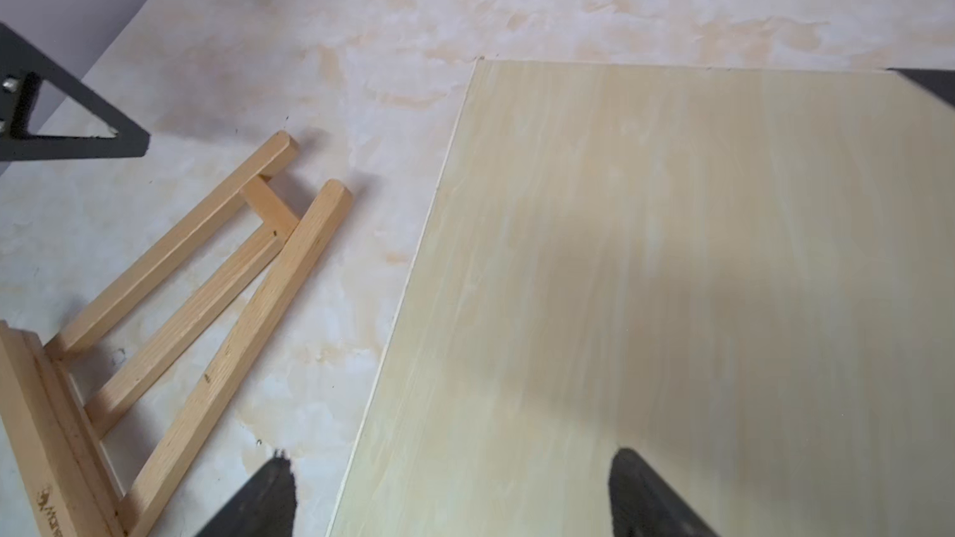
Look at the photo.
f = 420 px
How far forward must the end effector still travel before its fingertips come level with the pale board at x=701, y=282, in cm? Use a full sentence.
Counting only the direction the gripper points, the pale board at x=701, y=282 is ahead of the jaw tips by 14.6 centimetres.
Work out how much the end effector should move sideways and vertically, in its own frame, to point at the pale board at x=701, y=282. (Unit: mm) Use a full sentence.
The alignment correction needed for the pale board at x=701, y=282 in gripper coordinates is 141 millimetres right and 42 millimetres down.
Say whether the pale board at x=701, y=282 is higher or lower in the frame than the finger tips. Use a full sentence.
The pale board at x=701, y=282 is higher in the frame.
